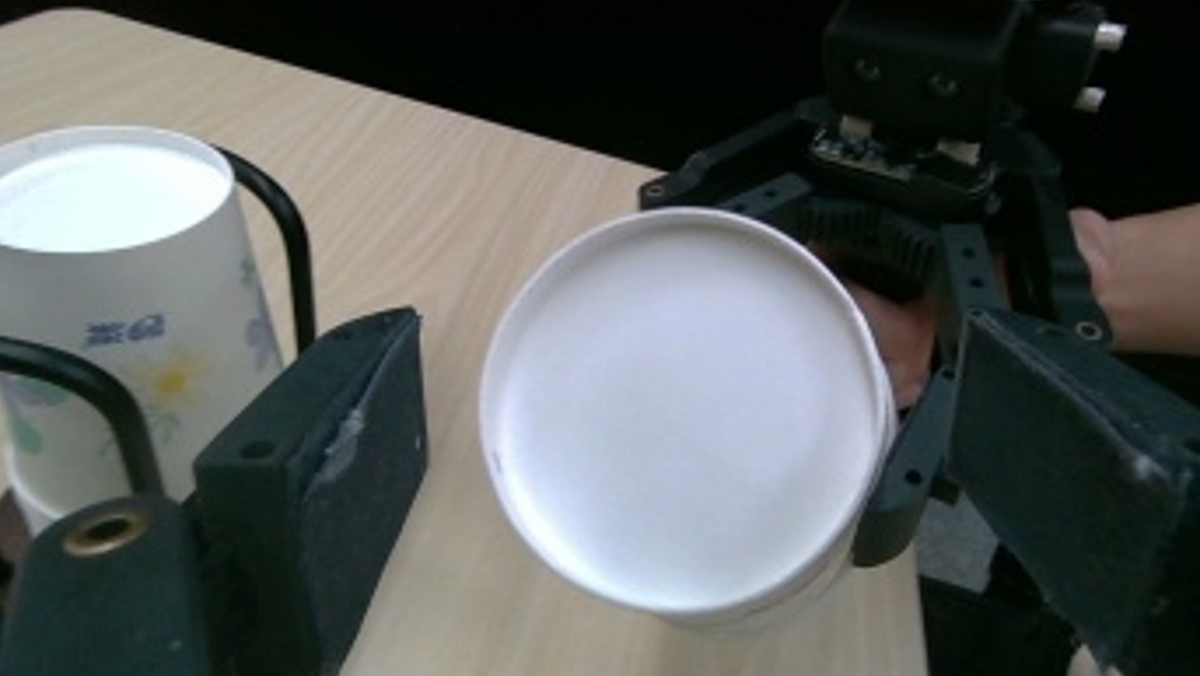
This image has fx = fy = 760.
[request] Looking at the cup at [690, 401], how wide is it in centimeters?
[reply] 5.2
